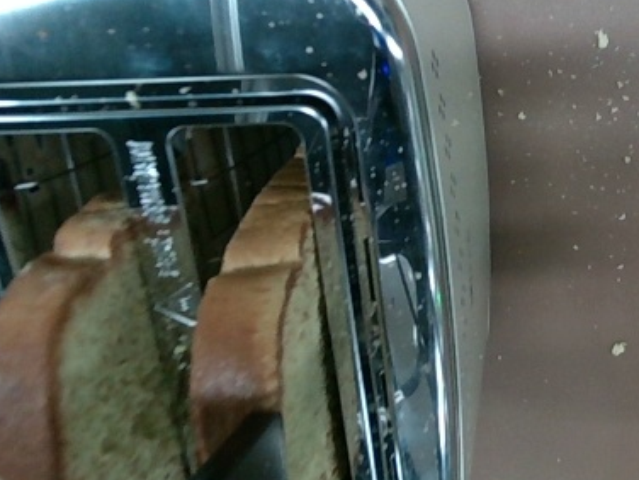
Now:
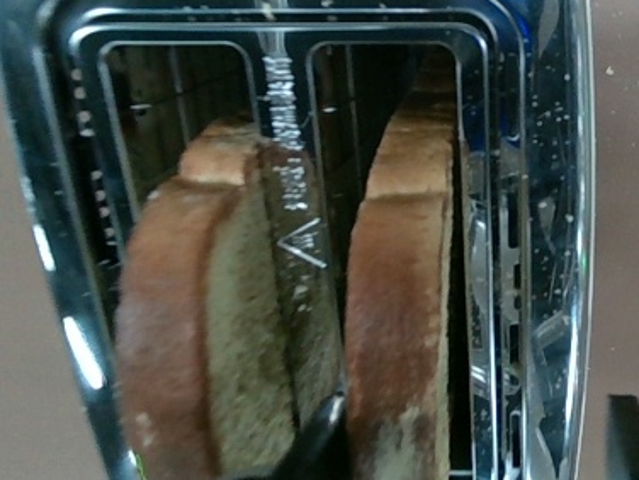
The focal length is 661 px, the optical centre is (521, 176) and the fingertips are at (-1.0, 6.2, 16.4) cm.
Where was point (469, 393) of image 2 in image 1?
[347, 440]
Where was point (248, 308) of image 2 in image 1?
[118, 372]
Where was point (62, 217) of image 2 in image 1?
out of view
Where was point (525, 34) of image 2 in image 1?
[358, 114]
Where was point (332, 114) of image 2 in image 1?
[208, 185]
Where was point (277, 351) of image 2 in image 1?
[161, 407]
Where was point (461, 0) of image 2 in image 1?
[301, 85]
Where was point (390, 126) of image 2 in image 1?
[257, 199]
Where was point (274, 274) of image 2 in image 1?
[153, 336]
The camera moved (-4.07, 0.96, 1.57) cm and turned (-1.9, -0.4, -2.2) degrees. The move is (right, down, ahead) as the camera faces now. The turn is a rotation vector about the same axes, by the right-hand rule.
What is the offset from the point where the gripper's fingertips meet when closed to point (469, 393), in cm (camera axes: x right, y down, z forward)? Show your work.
Match in image 1: (347, 440)
Lens distortion: small
Without the rotation = (347, 440) rotated by (1.9, 0.4, 2.2) degrees = (345, 408)
Disparity in x = 345 - 469 = -124 px
Pixels from centre = 345 - 521 = -176 px
Depth = (focal length * move right - pixels from centre * move ahead) / disparity = (661 * (-4.07) - (-176) * 1.57) / (-124) = (-2690.27 - (-276.32)) / (-124) = -2413.95 / (-124) = 19.5 cm
Right of the camera = (x - centre x) * depth / focal length = (469 - 521) * 19.5 / 661 = -1.5 cm
Down from the camera = (y - centre y) * depth / focal length = (393 - 176) * 19.5 / 661 = 6.4 cm
Offset = (right, down, depth) - fingertips = (-1.5, 6.4, 19.5) - (-1.0, 6.2, 16.4) = (-0.5, 0.2, 3.1) cm
Between the fingers? no
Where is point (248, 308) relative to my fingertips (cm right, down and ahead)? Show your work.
Match in image 1: (118, 372)
Lens distortion: small
Without the rotation = (118, 372) rotated by (1.9, 0.4, 2.2) degrees = (121, 332)
Disparity in x = 121 - 248 = -127 px
Pixels from centre = 121 - 521 = -400 px
Depth = (focal length * move right - pixels from centre * move ahead) / disparity = (661 * (-4.07) - (-400) * 1.57) / (-127) = (-2690.27 - (-628)) / (-127) = -2062.27 / (-127) = 16.2 cm
Right of the camera = (x - centre x) * depth / focal length = (248 - 521) * 16.2 / 661 = -6.7 cm
Down from the camera = (y - centre y) * depth / focal length = (308 - 176) * 16.2 / 661 = 3.2 cm
Offset = (right, down, depth) - fingertips = (-6.7, 3.2, 16.2) - (-1.0, 6.2, 16.4) = (-5.7, -3.0, -0.2) cm
Between the fingers? no
